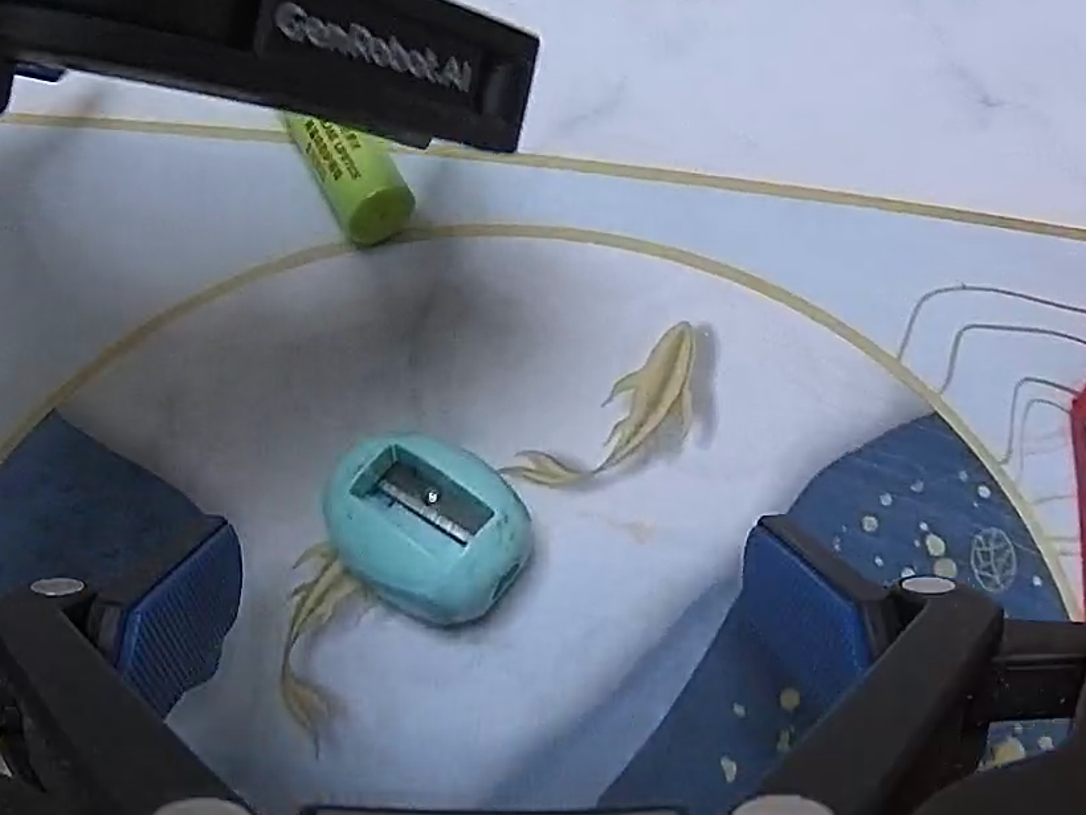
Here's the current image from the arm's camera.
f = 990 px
For the teal pencil sharpener near 419,514, the width is 4 cm.
The camera's distance to the teal pencil sharpener near 419,514 comes out to 17 cm.
